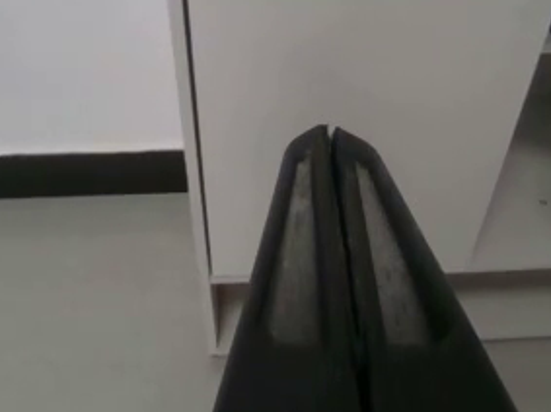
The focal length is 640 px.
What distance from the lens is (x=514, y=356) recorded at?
2.439ft

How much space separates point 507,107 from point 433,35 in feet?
0.32

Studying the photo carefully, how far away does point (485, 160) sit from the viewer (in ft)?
1.71

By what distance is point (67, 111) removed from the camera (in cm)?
80.4

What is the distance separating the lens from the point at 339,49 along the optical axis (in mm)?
432

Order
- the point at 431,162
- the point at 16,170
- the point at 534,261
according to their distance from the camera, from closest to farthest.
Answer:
1. the point at 431,162
2. the point at 534,261
3. the point at 16,170

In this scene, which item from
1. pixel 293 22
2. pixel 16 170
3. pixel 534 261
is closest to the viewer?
pixel 293 22

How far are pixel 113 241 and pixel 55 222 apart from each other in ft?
0.30

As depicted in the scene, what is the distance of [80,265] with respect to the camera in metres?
0.81

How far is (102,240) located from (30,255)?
9.1 centimetres

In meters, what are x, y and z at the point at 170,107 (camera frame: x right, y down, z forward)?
(-0.133, -0.125, 0.805)

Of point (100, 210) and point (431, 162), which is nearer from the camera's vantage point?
point (431, 162)

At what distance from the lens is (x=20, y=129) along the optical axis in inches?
32.18

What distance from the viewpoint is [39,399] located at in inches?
27.55

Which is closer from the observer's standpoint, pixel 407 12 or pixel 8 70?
pixel 407 12

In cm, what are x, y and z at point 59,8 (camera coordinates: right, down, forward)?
(-24.2, -22.2, 70.7)

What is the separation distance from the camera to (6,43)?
2.405ft

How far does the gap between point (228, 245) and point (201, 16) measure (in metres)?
0.23

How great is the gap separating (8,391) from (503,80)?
0.59m

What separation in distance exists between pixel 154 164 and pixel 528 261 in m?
0.48

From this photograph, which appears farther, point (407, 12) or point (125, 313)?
point (125, 313)

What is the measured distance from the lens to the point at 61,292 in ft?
2.58

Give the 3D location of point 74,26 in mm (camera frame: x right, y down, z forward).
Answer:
(-229, -206, 722)
